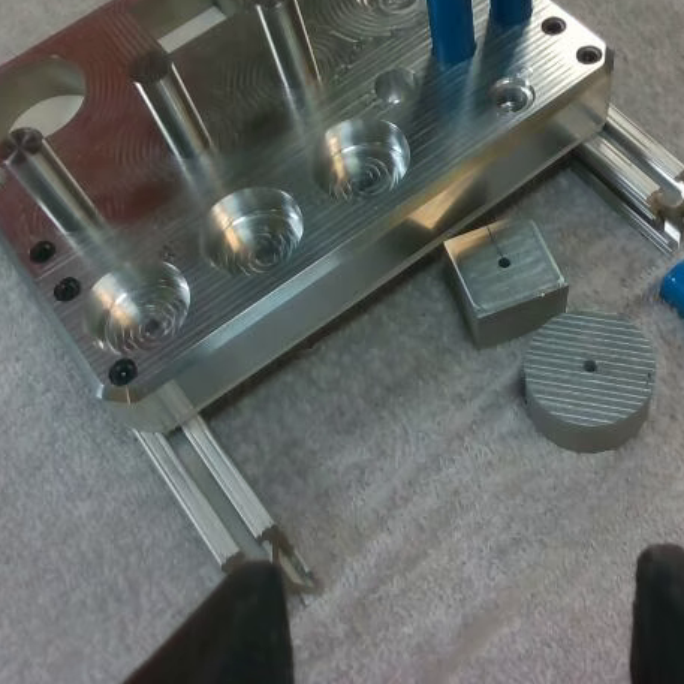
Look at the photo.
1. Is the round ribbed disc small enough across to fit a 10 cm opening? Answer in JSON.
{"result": true}
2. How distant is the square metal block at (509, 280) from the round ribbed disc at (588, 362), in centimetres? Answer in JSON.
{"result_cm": 4.7}
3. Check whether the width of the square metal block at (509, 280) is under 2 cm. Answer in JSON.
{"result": false}
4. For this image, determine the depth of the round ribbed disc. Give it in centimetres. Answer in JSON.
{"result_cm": 34.4}
